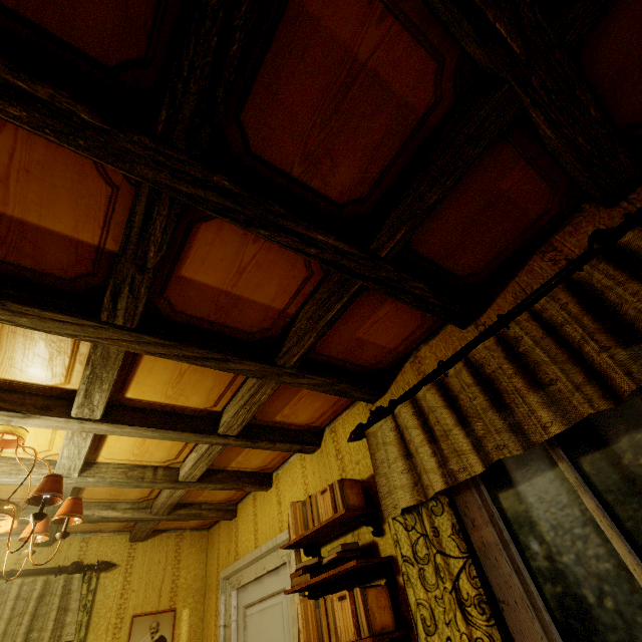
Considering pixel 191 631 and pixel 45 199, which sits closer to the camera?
pixel 45 199

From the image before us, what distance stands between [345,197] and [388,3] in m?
0.57

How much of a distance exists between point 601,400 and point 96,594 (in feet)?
14.9

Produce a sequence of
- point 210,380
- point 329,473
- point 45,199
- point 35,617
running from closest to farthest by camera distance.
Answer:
point 45,199
point 210,380
point 329,473
point 35,617

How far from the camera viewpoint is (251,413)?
2154mm

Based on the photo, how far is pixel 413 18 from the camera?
965mm

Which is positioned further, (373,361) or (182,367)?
(373,361)

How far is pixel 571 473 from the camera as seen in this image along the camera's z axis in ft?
4.32

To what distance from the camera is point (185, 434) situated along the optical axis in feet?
7.12

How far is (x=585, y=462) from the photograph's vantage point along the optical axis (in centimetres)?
132

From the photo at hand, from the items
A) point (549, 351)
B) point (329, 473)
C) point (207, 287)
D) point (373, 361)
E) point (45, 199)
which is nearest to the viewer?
point (45, 199)

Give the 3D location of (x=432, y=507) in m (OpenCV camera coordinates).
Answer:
(0.54, 0.90, 1.56)

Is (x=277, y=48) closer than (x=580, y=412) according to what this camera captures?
Yes

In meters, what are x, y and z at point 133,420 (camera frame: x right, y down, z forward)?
(-1.17, 0.62, 2.00)

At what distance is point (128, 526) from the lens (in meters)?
3.55

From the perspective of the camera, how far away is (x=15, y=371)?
1.67 metres

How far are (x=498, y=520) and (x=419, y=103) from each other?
1791 millimetres

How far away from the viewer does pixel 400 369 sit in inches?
87.1

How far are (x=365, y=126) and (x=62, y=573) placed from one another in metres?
4.63

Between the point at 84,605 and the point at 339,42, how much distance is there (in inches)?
184

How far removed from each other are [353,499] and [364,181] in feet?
5.94

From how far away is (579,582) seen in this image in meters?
1.23

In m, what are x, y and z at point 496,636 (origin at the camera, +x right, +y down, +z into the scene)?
(0.67, 1.21, 1.24)
